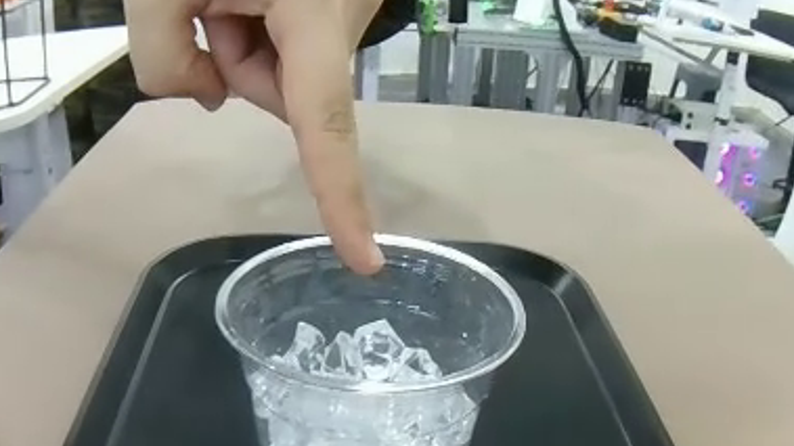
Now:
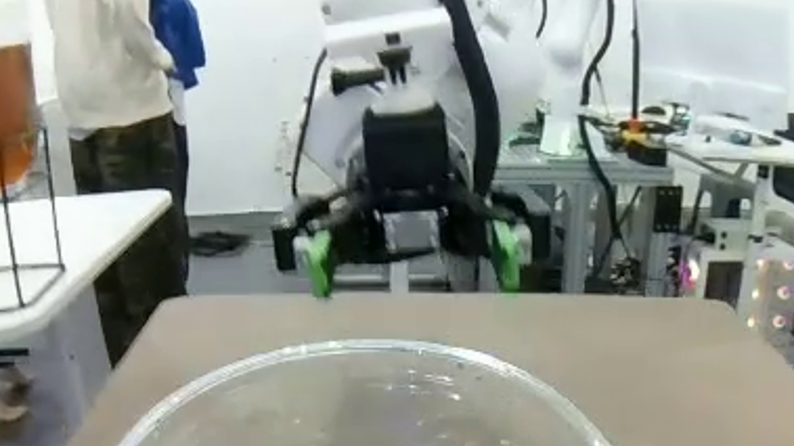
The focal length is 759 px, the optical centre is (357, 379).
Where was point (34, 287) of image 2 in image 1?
[22, 93]
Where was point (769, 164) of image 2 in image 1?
[739, 51]
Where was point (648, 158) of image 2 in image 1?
[619, 34]
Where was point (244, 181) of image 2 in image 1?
hidden
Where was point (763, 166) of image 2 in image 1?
[733, 52]
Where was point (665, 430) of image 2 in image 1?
[576, 202]
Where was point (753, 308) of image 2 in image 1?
[715, 190]
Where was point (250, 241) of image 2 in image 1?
hidden
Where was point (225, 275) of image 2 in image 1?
hidden
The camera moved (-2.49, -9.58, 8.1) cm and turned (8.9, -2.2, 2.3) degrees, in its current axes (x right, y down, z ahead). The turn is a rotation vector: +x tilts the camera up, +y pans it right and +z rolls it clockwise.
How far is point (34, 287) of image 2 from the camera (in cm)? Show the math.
Same point in image 1: (22, 93)
Lens distortion: too large to triangulate
Depth by eye ≈ 77.2 cm
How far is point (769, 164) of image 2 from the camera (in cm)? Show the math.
Same point in image 1: (739, 51)
Lens distortion: too large to triangulate
Depth by eye ≈ 194.3 cm
